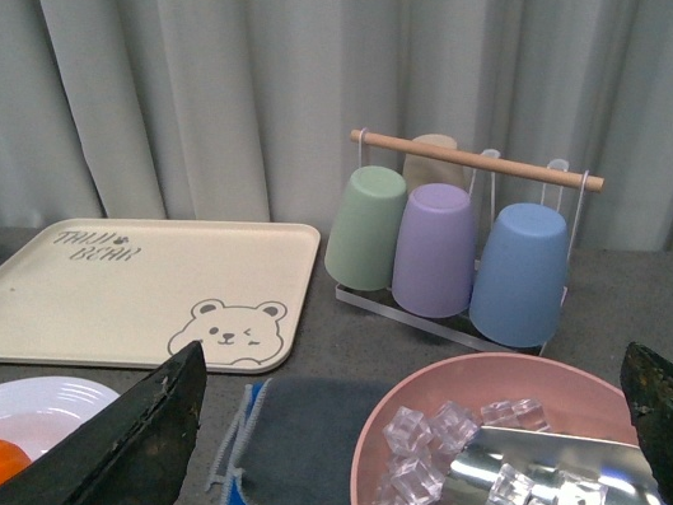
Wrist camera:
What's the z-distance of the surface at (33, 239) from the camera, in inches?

Depth: 27.4in.

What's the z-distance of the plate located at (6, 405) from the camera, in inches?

Depth: 17.3in.

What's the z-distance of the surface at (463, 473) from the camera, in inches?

Depth: 11.3in.

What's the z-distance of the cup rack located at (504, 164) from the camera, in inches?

Depth: 18.3in.

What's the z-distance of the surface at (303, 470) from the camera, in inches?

Depth: 15.1in.

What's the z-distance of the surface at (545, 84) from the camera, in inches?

Depth: 22.9in.

